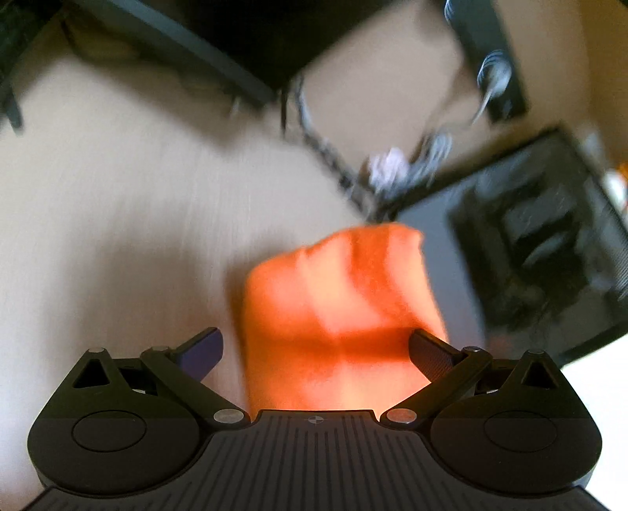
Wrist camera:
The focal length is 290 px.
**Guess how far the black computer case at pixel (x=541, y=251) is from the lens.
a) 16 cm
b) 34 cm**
b

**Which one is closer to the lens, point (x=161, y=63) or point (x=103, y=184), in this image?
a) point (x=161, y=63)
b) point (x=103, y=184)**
b

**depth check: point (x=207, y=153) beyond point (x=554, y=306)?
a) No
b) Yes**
a

